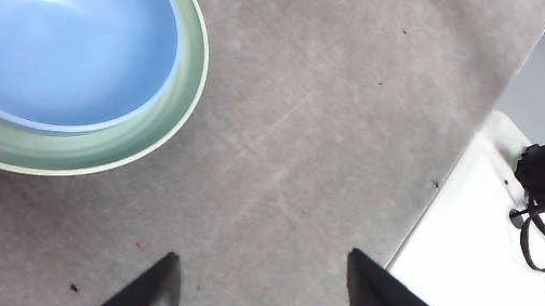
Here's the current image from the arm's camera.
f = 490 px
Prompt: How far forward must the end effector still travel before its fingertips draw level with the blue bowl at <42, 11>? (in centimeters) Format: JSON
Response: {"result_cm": 21.6}

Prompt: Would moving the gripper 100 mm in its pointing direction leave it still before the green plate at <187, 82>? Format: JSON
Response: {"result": true}

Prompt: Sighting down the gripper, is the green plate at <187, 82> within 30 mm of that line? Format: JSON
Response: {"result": false}

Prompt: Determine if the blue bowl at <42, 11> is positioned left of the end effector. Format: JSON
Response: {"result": true}

